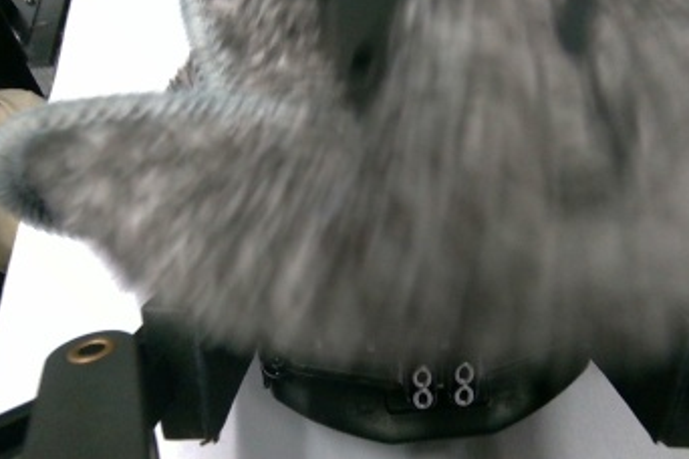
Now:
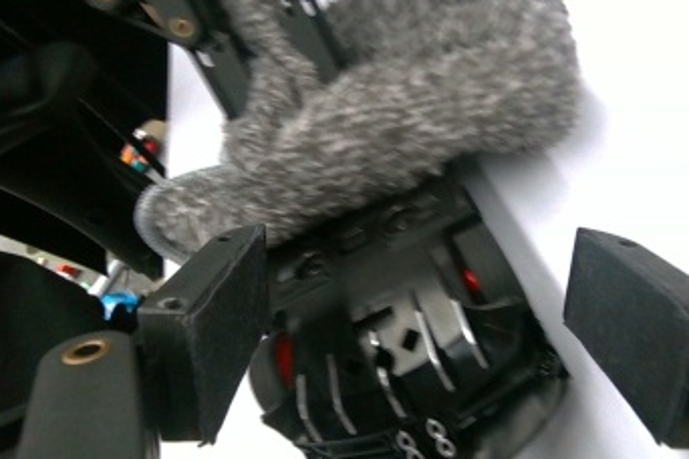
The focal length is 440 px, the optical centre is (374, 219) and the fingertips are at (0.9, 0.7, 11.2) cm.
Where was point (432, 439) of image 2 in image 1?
[454, 383]
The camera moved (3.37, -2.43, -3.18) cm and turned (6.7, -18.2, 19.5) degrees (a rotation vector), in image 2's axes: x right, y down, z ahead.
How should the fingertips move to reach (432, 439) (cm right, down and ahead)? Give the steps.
Match in image 1: (454, 383)
Lens distortion: small
Corrected for the turn = (454, 383) rotated by (-6.7, 18.2, -19.5) degrees = (694, 402)
Shift in x = 694 − 432 = 262 px
Pixels from centre = 694 − 374 = 320 px
Depth = (focal length × move right − pixels from centre × move ahead) ÷ shift = (440 × 3.37 − 320 × (-3.18)) ÷ 262 = (1482.8 − (-1017.6)) ÷ 262 = 2500.4 ÷ 262 = 9.5 cm
Right of the camera = (x − centre x) × depth ÷ focal length = (432 − 374) × 9.5 ÷ 440 = 1.3 cm
Down from the camera = (y − centre y) × depth ÷ focal length = (439 − 219) × 9.5 ÷ 440 = 4.8 cm
From the fingertips = (right, down, depth) − fingertips = (1.3, 4.8, 9.5) − (0.9, 0.7, 11.2) = (0.4, 4.1, -1.7) cm
If I closed now, would that point be between the fingertips? no
